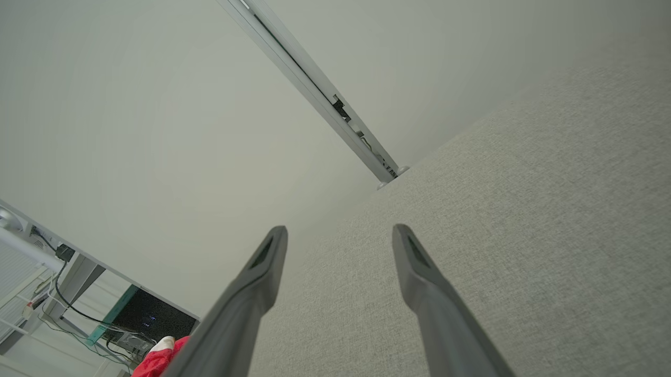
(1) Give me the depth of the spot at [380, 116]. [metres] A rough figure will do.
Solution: about 0.65 metres
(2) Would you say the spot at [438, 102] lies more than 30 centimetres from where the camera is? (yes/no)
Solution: yes
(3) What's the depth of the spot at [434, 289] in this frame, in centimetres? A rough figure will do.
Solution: about 8 centimetres
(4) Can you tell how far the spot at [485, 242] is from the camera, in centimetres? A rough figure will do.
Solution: about 22 centimetres
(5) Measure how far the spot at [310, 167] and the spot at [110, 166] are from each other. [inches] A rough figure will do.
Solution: about 23 inches
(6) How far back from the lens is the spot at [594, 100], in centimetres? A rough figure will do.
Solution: about 25 centimetres
